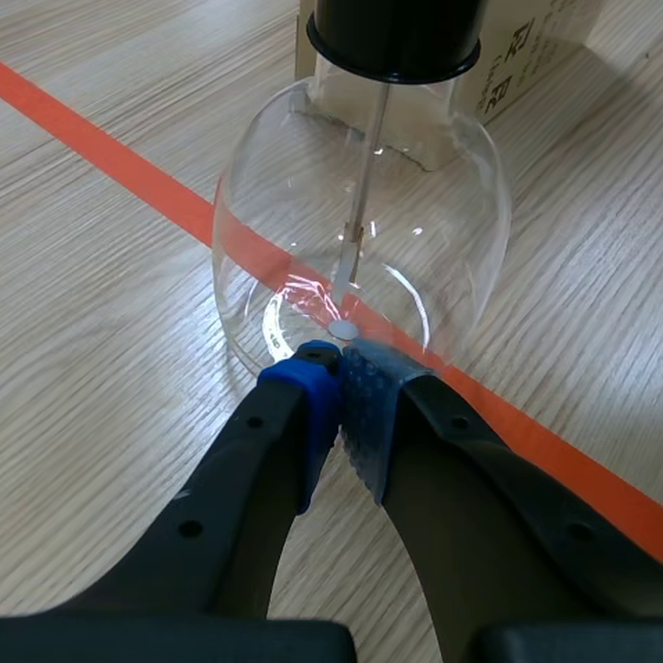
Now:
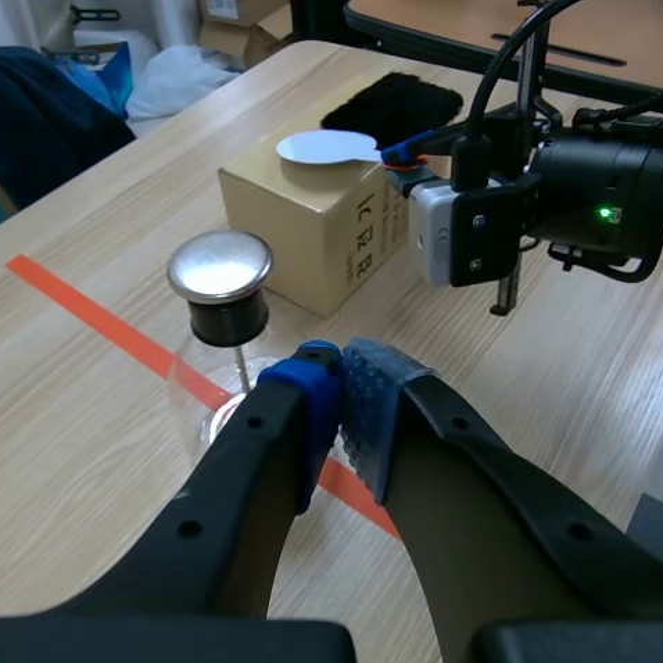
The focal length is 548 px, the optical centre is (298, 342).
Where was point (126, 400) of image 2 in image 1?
[114, 250]
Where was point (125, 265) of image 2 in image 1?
[117, 64]
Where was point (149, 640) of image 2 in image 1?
on the gripper
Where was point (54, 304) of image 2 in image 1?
[1, 103]
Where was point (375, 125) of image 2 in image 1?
out of view
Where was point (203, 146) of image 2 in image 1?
out of view
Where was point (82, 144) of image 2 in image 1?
out of view
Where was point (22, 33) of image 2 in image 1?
out of view
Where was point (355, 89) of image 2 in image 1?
out of view
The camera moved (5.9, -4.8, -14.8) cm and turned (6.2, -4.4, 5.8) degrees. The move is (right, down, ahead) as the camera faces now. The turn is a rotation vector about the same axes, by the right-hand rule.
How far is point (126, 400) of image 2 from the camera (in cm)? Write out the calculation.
Match in image 1: (114, 250)
Lens distortion: small
With the camera's turn undone = (114, 250) rotated by (-6.2, 4.4, -5.8) degrees = (156, 328)
Disparity in y = 328 - 400 = -72 px
Pixels from centre = 328 - 342 = -14 px
Depth = (focal length * move down - pixels from centre * move ahead) / disparity = (548 * (-4.8) - (-14) * (-14.8)) / (-72) = (-2630.4 - 207.2) / (-72) = -2837.6 / (-72) = 39.4 cm
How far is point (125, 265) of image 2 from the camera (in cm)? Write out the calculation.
Match in image 1: (117, 64)
Lens distortion: small
With the camera's turn undone = (117, 64) rotated by (-6.2, 4.4, -5.8) degrees = (147, 156)
Disparity in y = 156 - 265 = -109 px
Pixels from centre = 156 - 342 = -186 px
Depth = (focal length * move down - pixels from centre * move ahead) / disparity = (548 * (-4.8) - (-186) * (-14.8)) / (-109) = (-2630.4 - 2752.8) / (-109) = -5383.2 / (-109) = 49.4 cm
